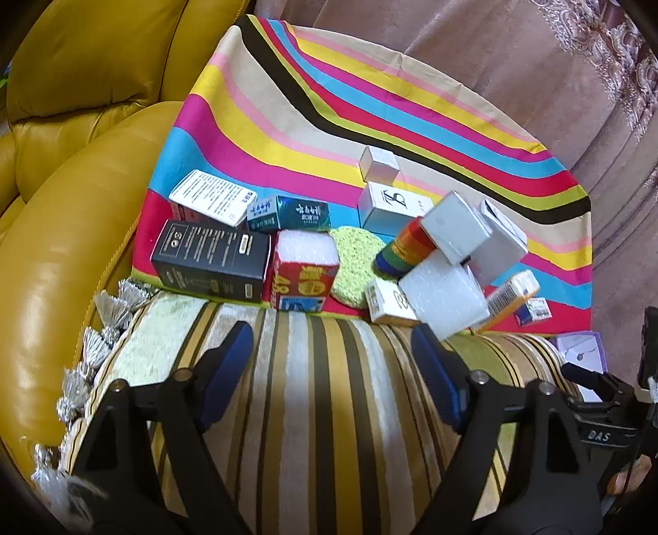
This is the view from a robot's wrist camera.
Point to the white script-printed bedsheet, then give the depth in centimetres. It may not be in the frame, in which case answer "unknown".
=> unknown
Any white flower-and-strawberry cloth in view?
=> no
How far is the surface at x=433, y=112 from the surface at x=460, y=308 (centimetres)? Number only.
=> 57.5
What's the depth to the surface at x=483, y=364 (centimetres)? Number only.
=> 15.2
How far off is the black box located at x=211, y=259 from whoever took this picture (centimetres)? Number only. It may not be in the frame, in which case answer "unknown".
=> 15.4
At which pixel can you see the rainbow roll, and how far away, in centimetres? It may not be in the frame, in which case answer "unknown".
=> x=405, y=246, 19.3 cm
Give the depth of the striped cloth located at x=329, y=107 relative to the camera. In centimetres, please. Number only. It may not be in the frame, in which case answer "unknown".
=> 40.8
